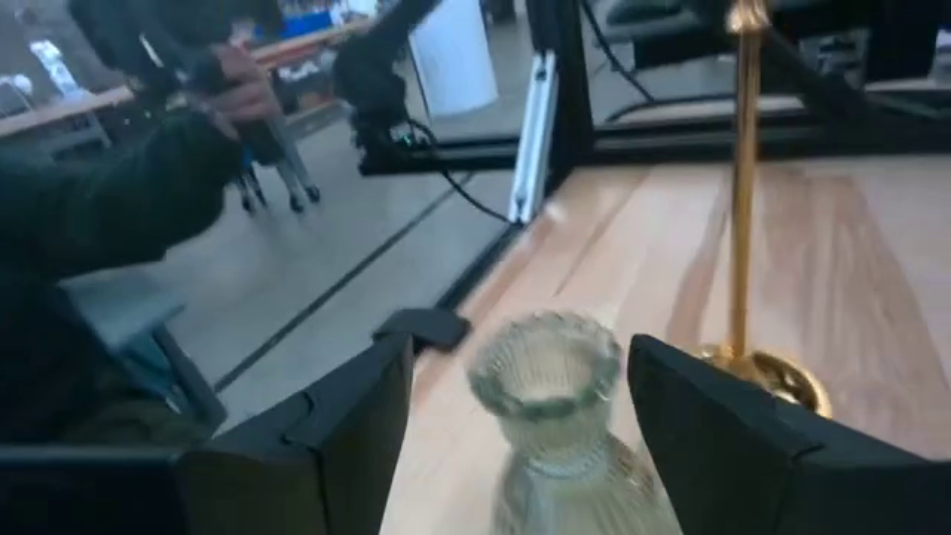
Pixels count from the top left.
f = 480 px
If the gold candle stick holder at (754, 364) were shoved to the left across the picture, would it head toward the middle or the edge?

The middle.

Drag the gold candle stick holder at (754, 364) horizontally toward the nearest side edge of the frame. Which of its sides is at the front, right or left?

Right.

If the gripper must move toward the gold stem at (748, 61), should it shift left or right in this view?

Right.

